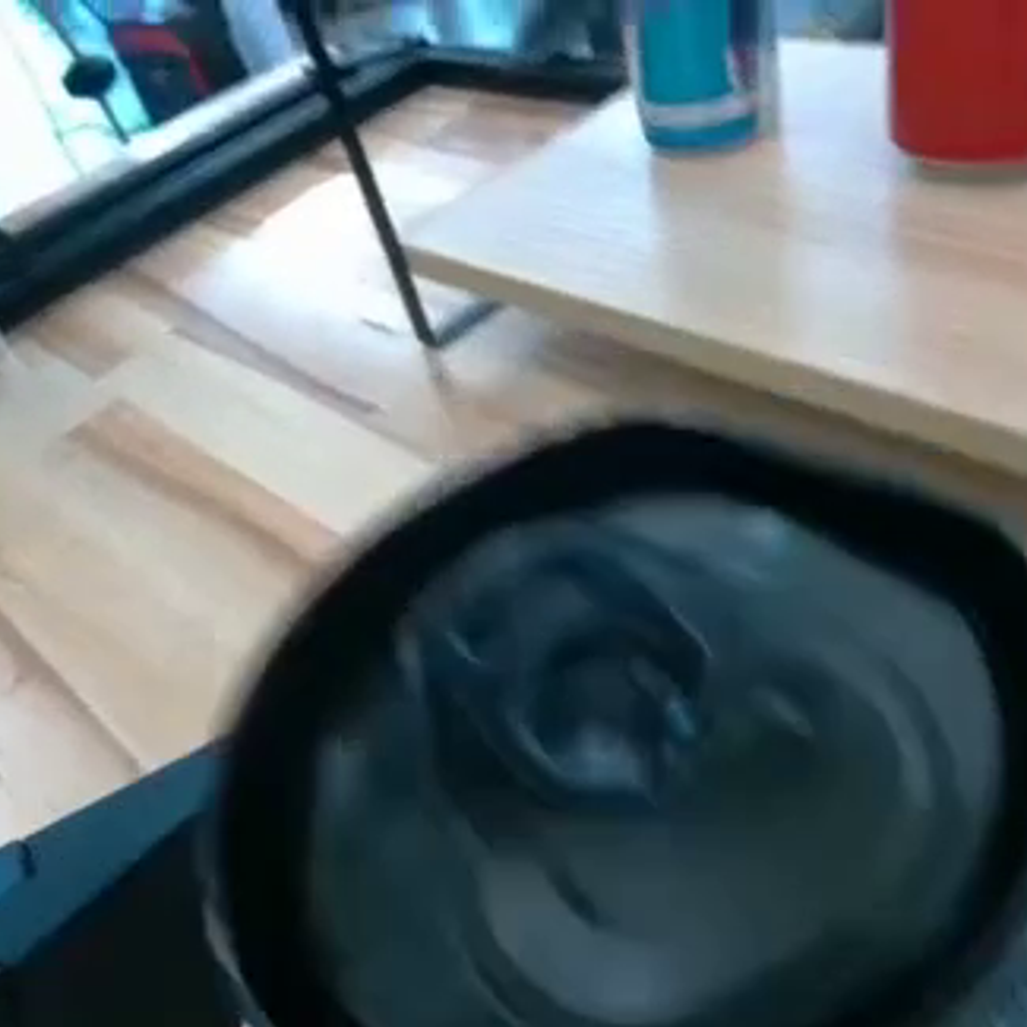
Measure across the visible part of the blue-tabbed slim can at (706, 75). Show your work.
Physical size ≈ 4.9 cm
Edges: (633, 75), (772, 75)
Size in pixels = 772 - 633 = 139 px
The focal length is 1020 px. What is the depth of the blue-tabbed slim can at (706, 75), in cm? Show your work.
Depth = focal length · physical size / size in pixels = 1020 · 4.9 / 139 = 36.0 cm
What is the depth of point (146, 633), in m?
0.33
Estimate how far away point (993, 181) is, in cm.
31.0
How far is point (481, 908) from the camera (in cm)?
8.4
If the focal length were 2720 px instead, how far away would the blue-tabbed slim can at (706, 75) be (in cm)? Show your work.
Depth = focal length · physical size / size in pixels = 2720 · 4.9 / 139 = 95.9 cm
